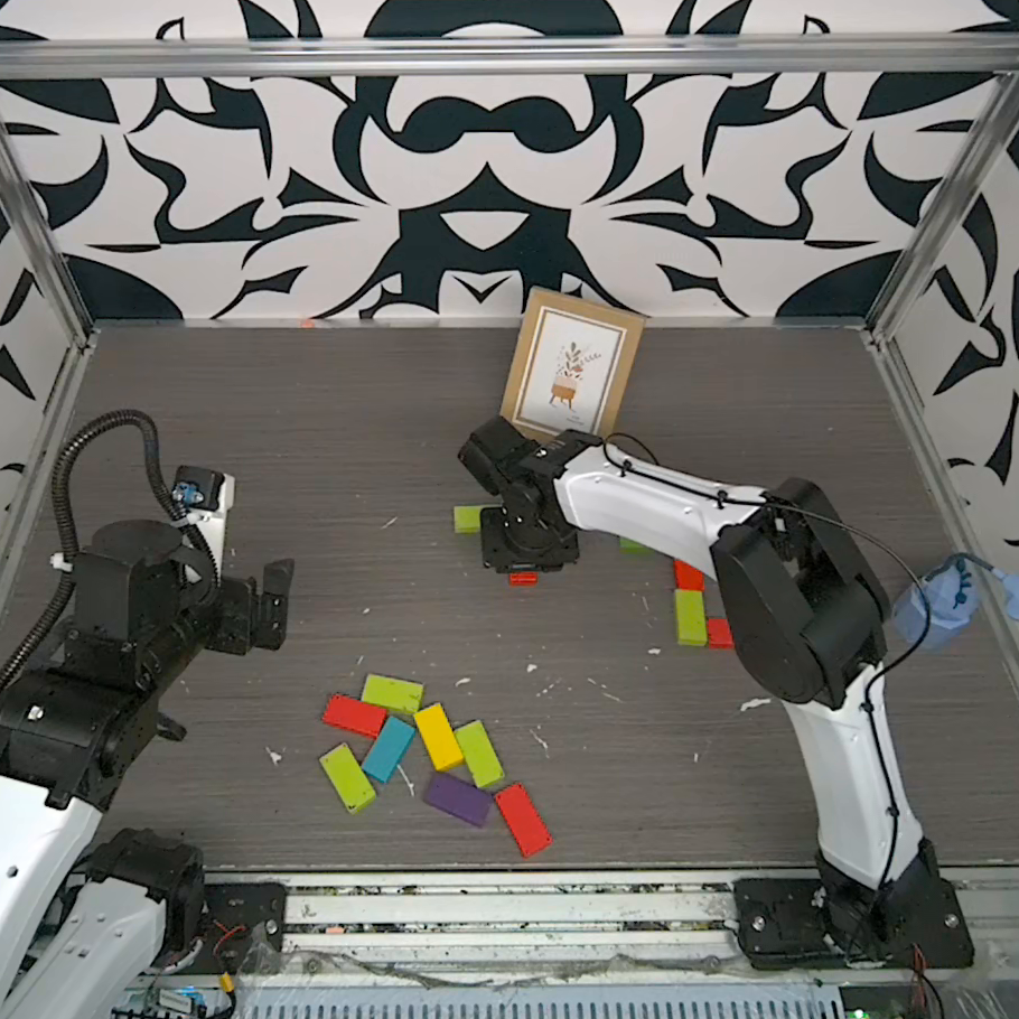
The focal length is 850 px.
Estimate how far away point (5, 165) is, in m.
1.032
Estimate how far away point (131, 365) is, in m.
1.213
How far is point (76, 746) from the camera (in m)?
0.487
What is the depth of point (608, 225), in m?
1.153
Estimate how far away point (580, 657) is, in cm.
92.0
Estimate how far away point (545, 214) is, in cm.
113.7
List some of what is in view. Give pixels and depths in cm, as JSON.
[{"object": "lime block", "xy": [408, 695], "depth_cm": 88.0}, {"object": "lime block", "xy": [344, 768], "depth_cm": 83.6}, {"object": "purple block", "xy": [446, 793], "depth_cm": 83.1}, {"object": "teal block", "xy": [392, 742], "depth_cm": 85.3}, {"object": "red block", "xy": [526, 826], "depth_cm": 80.8}]
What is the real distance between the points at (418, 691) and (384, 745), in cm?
6.3
